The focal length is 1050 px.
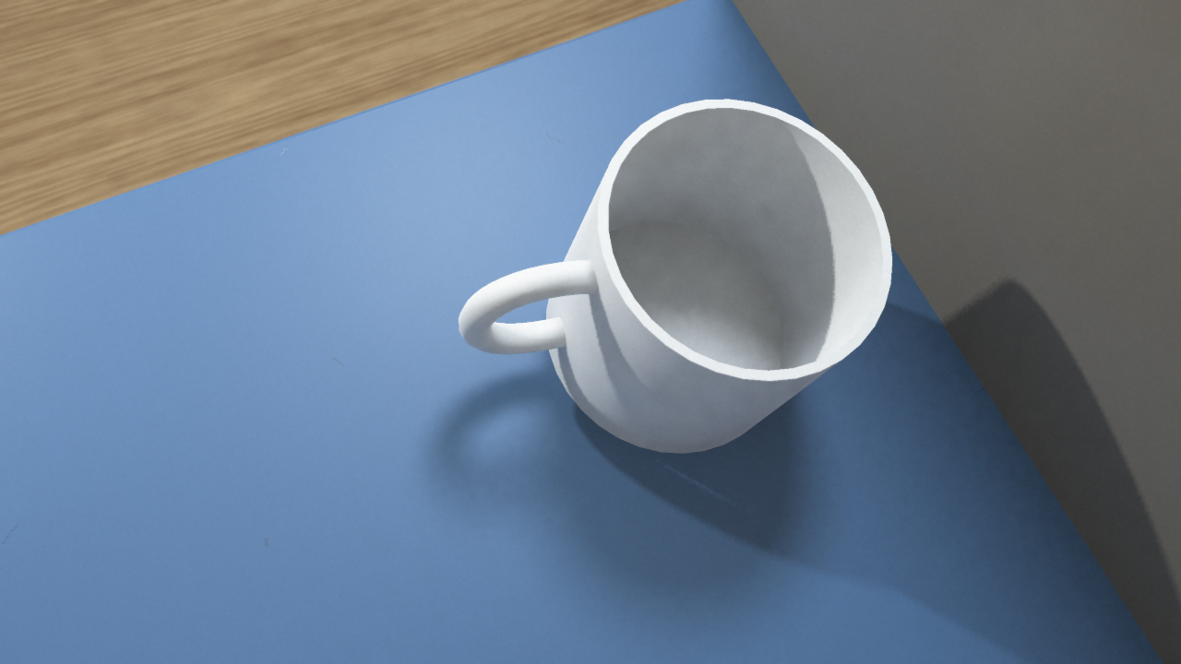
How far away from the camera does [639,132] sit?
30.9 cm

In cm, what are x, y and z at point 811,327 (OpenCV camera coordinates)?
(7.5, -0.1, 35.8)

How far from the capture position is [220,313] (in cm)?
34.6

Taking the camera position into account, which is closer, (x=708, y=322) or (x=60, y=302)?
(x=60, y=302)

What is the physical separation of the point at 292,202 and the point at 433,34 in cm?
92.9

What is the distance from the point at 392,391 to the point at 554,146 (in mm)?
114

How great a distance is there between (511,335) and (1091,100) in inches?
7.36

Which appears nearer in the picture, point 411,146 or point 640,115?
point 411,146

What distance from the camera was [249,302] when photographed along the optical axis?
0.35 metres

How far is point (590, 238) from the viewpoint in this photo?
304mm

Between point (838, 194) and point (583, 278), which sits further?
point (838, 194)

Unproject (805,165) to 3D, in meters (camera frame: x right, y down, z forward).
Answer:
(0.068, -0.053, 0.335)

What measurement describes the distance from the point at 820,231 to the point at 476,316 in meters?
0.12

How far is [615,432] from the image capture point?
0.36m

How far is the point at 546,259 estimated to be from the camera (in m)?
0.38

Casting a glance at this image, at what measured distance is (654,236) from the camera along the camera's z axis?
1.270 ft

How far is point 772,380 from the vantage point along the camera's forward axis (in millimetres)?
290
